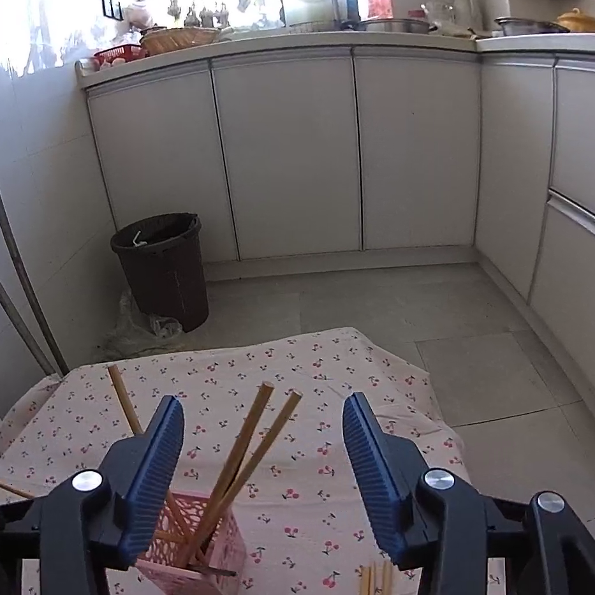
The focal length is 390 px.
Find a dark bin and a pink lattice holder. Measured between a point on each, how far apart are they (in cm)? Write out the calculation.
Dark bin: at (162, 268), depth ≈ 99.1 cm
Pink lattice holder: at (226, 553), depth ≈ 26.7 cm
Offset across the image ≈ 37.6 cm
Depth offset = 99.1 − 26.7 = 72.4 cm
Total distance = √(offset across the image² + depth offset²) = √(37.6² + 72.4²) = 81.6 cm
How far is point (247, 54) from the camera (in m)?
0.930
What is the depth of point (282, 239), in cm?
123.9
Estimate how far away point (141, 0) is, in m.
1.313
